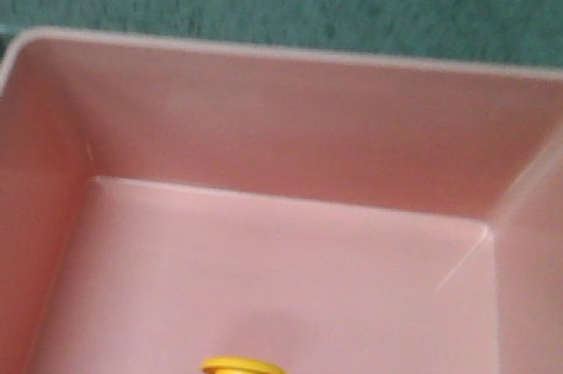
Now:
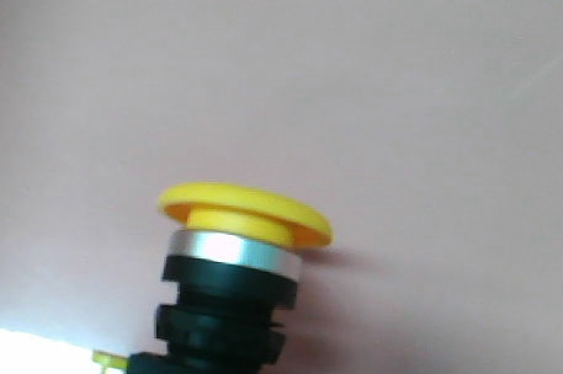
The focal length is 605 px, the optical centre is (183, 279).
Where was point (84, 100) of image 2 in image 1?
[153, 305]
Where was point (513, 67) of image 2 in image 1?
[409, 276]
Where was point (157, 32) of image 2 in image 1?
[195, 265]
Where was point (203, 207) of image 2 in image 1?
[222, 368]
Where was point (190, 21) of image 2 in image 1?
[214, 258]
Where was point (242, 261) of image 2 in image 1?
out of view
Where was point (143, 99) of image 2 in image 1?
[188, 303]
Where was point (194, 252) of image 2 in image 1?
out of view
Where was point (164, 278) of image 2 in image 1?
out of view
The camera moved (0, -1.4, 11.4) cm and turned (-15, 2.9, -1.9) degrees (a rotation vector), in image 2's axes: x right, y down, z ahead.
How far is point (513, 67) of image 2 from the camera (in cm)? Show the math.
Match in image 1: (409, 276)
Lens distortion: small
With the camera's turn undone = (409, 276) rotated by (15, -2.9, 1.9) degrees = (384, 122)
Disparity in x = 384 - 513 = -129 px
Pixels from centre = 384 - 183 = 201 px
Depth = (focal length × move right - pixels from centre × move ahead) / disparity = (605 × 0 - 201 × 11.4) / (-129) = (0 - 2291.4) / (-129) = -2291.4 / (-129) = 17.8 cm
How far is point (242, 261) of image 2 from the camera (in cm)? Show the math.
Match in image 1: out of view, so can't triangulate
Estimated depth ≈ 10.7 cm
